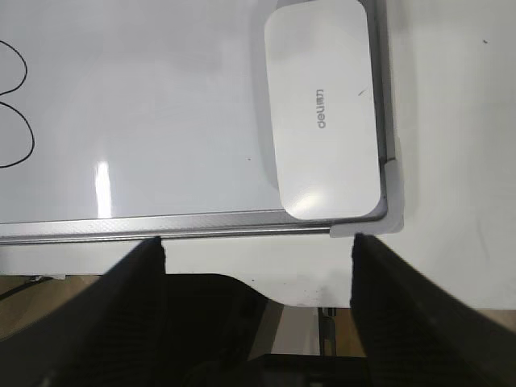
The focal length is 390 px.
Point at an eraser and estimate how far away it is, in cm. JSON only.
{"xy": [324, 109], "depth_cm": 24.3}
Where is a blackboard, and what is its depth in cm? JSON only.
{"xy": [162, 228], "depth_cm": 30.4}
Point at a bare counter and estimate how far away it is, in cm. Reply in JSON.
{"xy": [459, 161], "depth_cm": 26.9}
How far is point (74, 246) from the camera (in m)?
0.321
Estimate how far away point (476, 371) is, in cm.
5.9
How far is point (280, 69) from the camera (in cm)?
24.9
